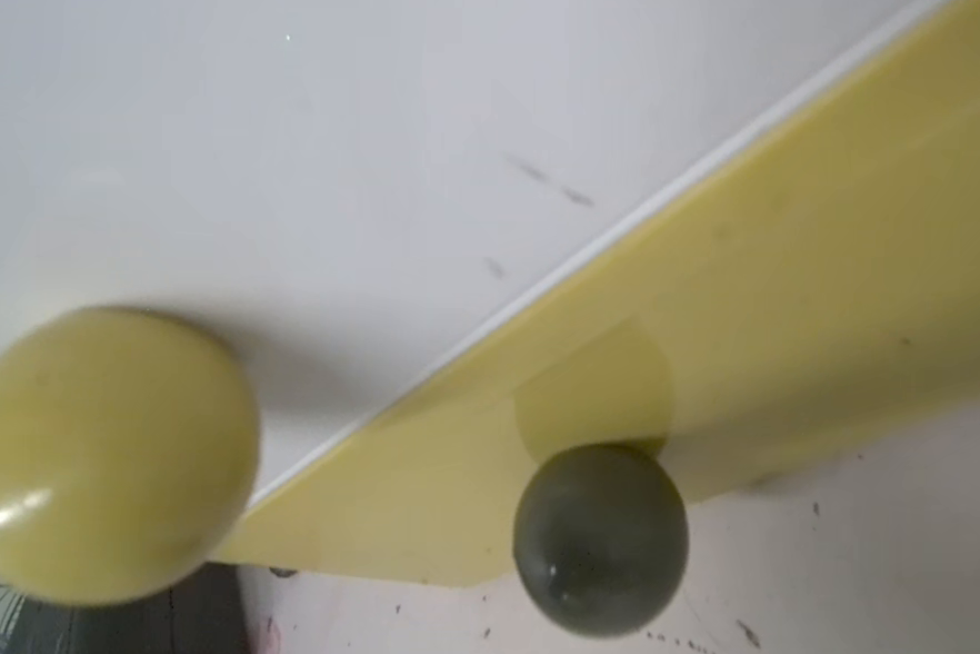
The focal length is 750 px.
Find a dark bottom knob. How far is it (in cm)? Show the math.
Pixel: (600, 543)
Edge pixels: (513, 541), (688, 541)
Size in the image = 688 - 513 = 175 px
Physical size ≈ 2.7 cm
Depth = focal length * physical size / size in the image = 750 * 2.7 / 175 = 11.6 cm
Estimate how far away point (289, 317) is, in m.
0.081
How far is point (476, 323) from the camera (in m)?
0.084
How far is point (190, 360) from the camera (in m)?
0.076
